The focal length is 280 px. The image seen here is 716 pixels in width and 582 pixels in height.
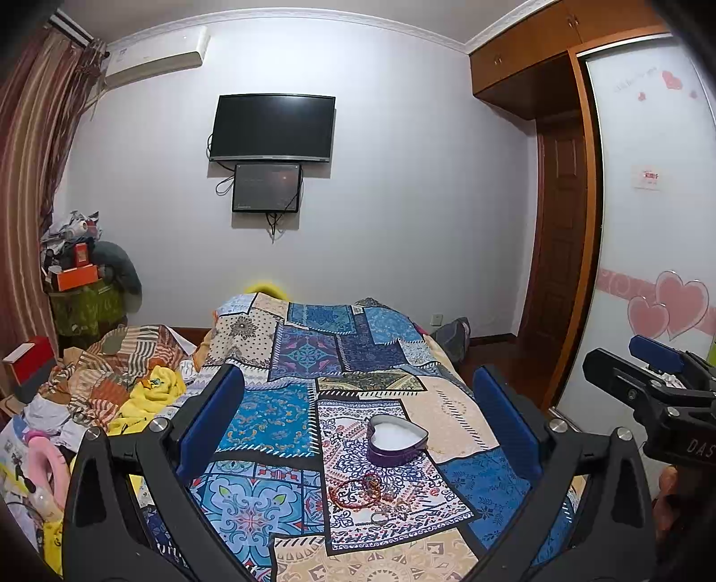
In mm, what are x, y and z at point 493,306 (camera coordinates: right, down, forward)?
(1114, 151, 2084)

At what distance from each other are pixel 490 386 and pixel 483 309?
7.204ft

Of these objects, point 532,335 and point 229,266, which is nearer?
point 229,266

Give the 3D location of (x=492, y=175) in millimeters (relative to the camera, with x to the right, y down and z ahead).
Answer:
(1015, -859, 1785)

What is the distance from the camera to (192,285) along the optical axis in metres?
1.495

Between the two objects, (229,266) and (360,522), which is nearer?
(360,522)

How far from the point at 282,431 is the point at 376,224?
1.447 meters

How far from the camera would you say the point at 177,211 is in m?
1.366

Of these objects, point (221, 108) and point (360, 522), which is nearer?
point (360, 522)

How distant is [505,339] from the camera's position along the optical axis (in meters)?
2.188

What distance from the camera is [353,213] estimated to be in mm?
1633

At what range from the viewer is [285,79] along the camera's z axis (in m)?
1.311

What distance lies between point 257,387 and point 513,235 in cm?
212.7

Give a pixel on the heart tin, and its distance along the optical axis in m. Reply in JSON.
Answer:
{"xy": [396, 441], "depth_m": 0.374}

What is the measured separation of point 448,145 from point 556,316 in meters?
1.481

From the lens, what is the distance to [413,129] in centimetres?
157.6

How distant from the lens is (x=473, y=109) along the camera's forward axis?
1625 millimetres

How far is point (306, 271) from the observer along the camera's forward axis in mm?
1654
